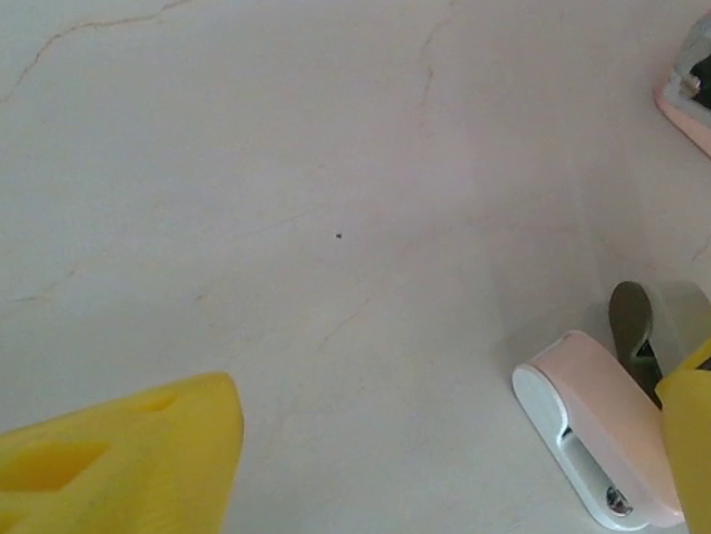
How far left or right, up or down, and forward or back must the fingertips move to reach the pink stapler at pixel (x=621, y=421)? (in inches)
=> Right by 2.1 inches, down by 2.9 inches, forward by 2.5 inches.
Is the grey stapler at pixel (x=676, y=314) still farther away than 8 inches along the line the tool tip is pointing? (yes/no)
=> No.
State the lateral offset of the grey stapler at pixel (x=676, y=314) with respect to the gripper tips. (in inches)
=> Right by 3.2 inches.
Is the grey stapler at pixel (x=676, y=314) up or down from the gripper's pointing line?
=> Down.
